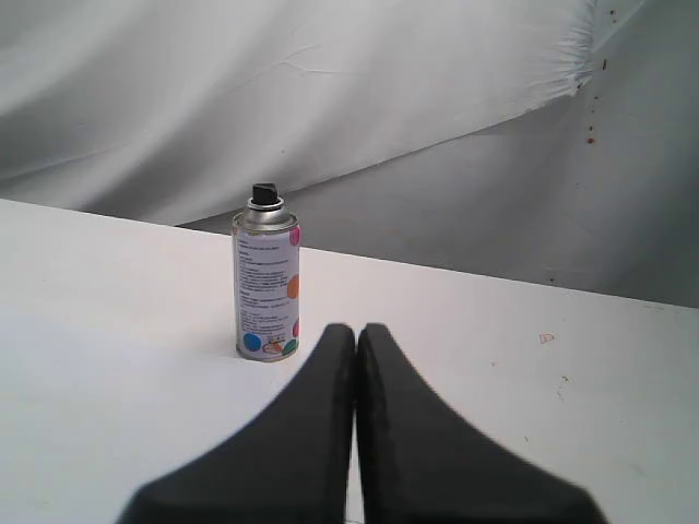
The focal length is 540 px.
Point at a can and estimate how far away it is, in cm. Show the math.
Location: (268, 286)
Edges: (266, 183), (266, 361)
Size in the image = 361 - 183 = 178 px
Physical size ~ 16.4 cm
Depth = focal length * physical size / size in the image = 540 * 16.4 / 178 = 49.8 cm
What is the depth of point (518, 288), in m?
0.663
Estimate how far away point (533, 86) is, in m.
0.862
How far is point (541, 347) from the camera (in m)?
0.540
